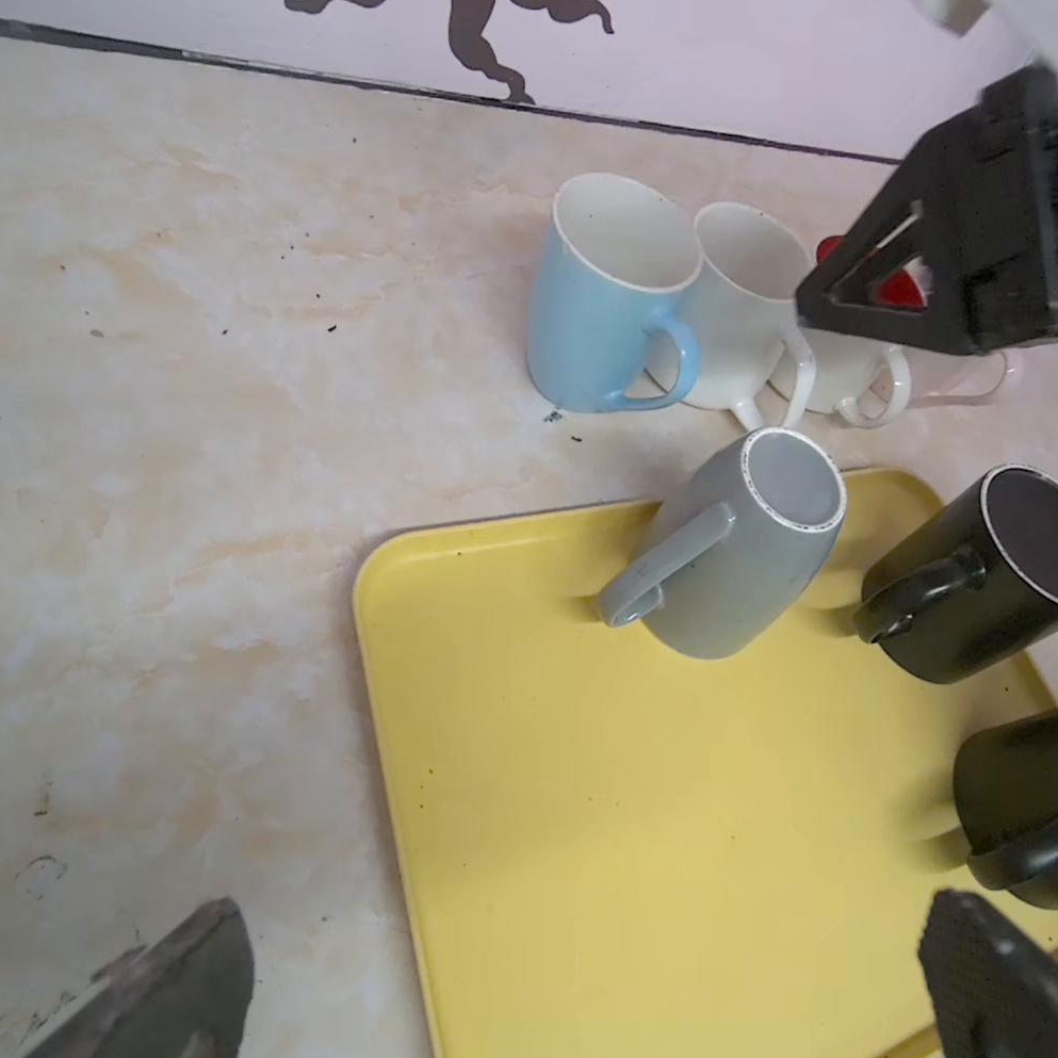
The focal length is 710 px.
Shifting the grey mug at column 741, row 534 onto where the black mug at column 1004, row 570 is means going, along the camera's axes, 13.3cm to the right, 1.6cm down and 3.5cm forward.
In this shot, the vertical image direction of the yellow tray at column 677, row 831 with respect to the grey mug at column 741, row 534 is down.
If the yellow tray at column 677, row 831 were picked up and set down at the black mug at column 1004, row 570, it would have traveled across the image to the right.
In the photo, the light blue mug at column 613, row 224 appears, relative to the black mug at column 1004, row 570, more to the left.
